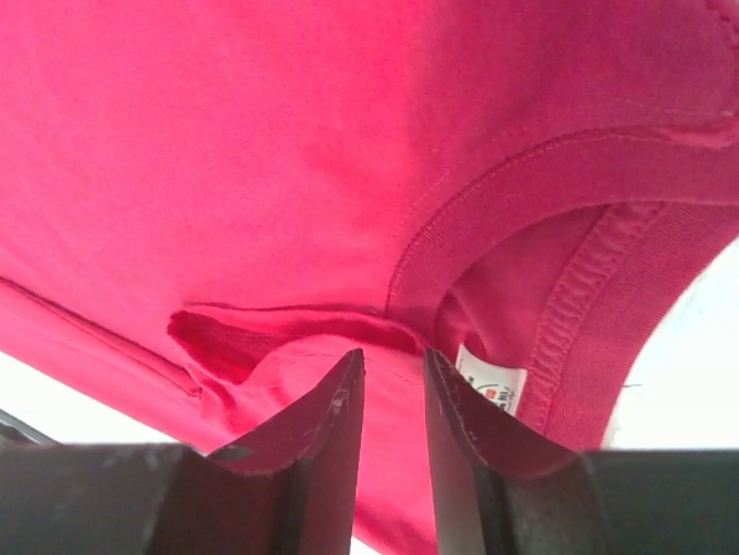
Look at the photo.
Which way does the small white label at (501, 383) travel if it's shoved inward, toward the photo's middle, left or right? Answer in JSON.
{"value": "left"}
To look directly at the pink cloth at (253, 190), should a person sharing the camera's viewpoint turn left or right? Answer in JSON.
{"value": "left"}
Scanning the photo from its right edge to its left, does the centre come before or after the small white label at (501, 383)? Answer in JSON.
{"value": "after"}
